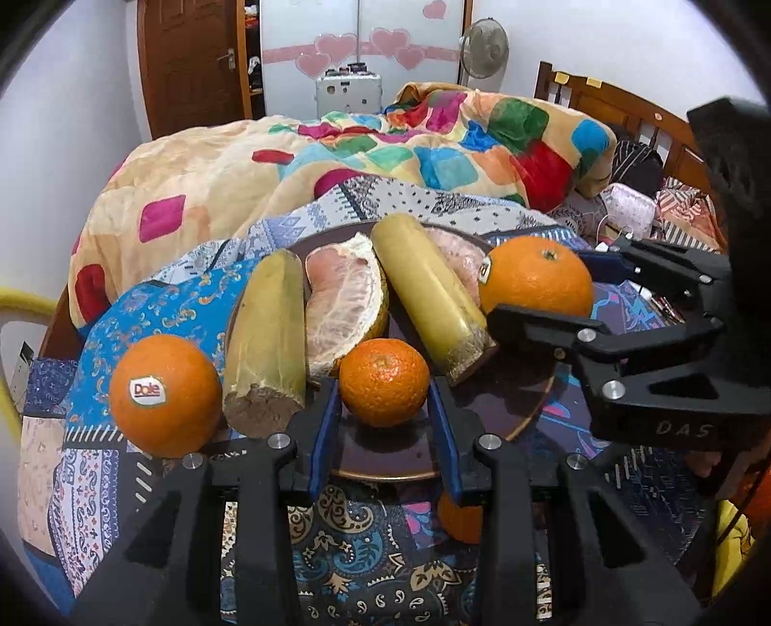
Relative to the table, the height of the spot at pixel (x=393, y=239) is 0.040 m.
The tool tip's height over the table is 0.019 m.
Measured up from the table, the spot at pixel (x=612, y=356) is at 0.073 m.
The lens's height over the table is 0.139 m.
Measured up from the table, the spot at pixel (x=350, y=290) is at 0.022 m.
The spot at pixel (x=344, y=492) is 0.000 m above the table.
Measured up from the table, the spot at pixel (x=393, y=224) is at 0.044 m.
